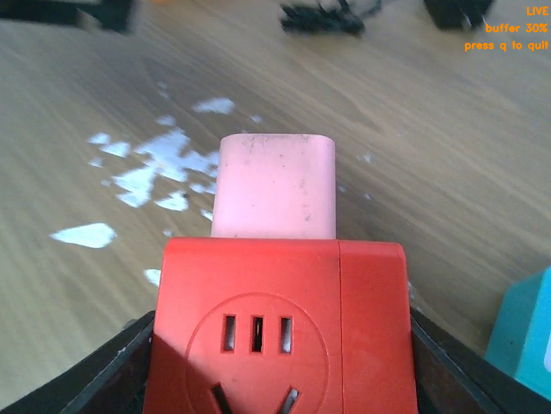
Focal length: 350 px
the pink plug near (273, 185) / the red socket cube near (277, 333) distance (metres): 0.050
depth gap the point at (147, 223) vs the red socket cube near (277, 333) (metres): 0.127
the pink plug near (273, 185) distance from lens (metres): 0.112
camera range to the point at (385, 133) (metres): 0.226
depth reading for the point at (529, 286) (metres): 0.152
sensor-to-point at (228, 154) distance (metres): 0.119
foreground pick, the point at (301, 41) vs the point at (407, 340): point at (407, 340)
